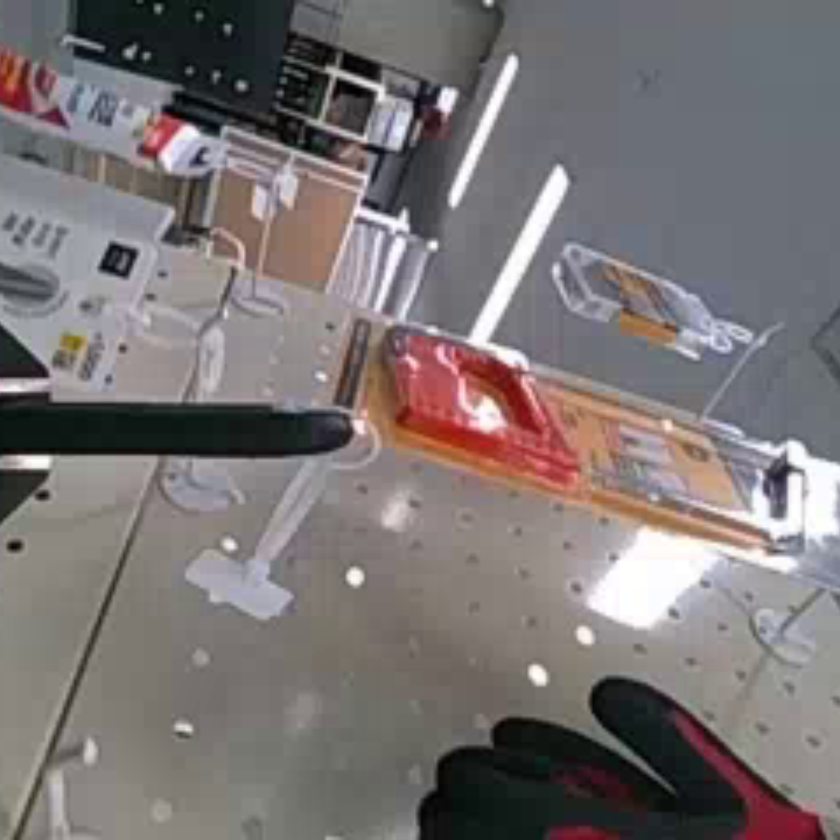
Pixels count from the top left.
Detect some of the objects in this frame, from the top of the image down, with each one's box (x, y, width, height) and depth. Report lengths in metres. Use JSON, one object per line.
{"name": "clear plastic package", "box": [553, 242, 203, 118], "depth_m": 0.436}
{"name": "black red glove", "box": [420, 679, 406, 161], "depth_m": 0.207}
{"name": "metal pegboard hook", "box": [46, 738, 52, 102], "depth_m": 0.247}

